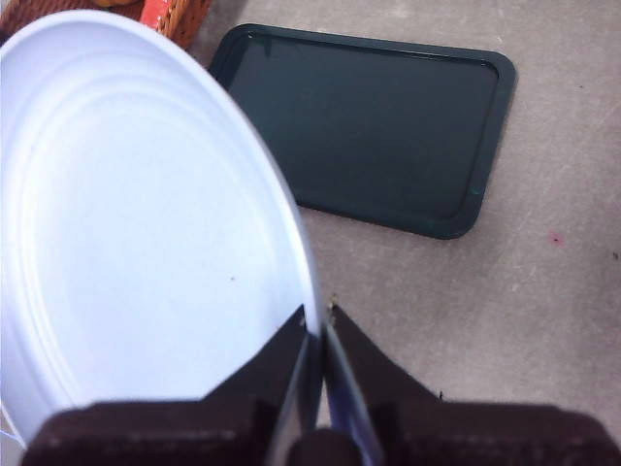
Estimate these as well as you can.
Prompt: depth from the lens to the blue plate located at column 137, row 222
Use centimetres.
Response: 17.4 centimetres

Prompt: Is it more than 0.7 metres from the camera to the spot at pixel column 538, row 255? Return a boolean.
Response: false

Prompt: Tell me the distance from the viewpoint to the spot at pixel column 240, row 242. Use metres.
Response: 0.153 metres

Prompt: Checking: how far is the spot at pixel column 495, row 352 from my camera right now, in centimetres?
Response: 29.3 centimetres

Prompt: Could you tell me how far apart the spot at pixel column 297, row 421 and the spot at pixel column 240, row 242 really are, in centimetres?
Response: 7.2 centimetres

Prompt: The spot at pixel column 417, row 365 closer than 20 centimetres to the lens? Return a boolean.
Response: false

